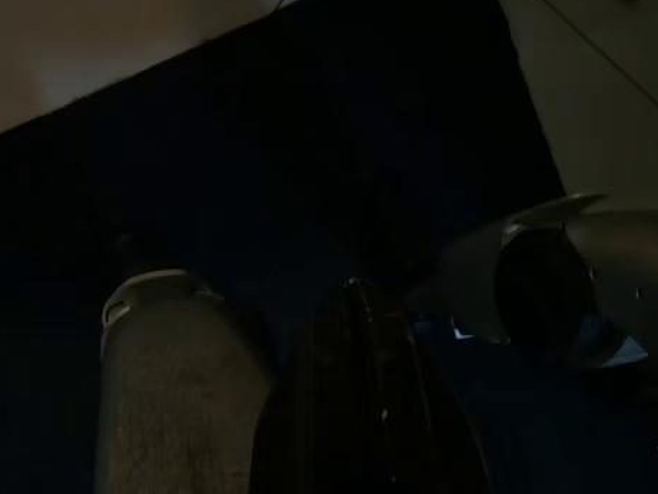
Guess how far the spot at pixel (125, 90) is from the lens.
Measured from the camera, the spot at pixel (125, 90) is 60.5 cm away.
What's the camera's distance to the spot at pixel (438, 294)?
The camera sees the spot at pixel (438, 294) at a depth of 48.0 cm.
I want to know how far the spot at pixel (434, 287) is from the spot at pixel (637, 314).
The vector from the spot at pixel (434, 287) to the spot at pixel (637, 314) has a length of 22.6 cm.
